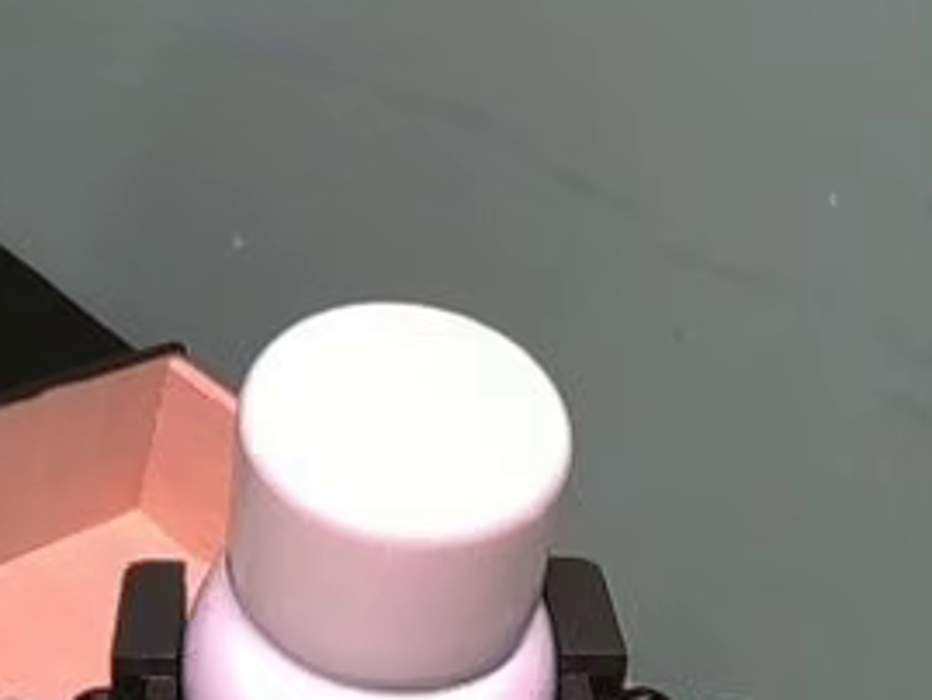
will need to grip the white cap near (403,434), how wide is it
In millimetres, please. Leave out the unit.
31
